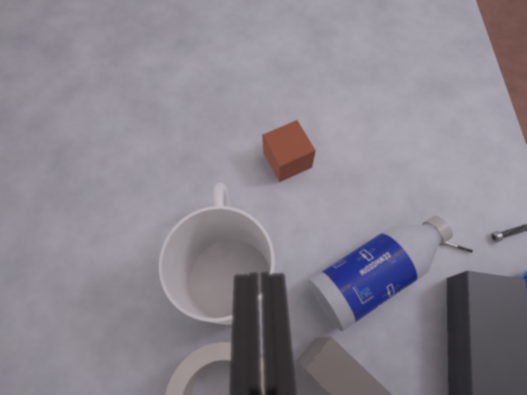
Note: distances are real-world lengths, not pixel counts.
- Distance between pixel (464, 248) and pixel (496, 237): 0.038 metres
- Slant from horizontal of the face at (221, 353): 0 deg
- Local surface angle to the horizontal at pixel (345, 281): 16 deg
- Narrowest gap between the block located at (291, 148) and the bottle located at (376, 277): 0.116 metres
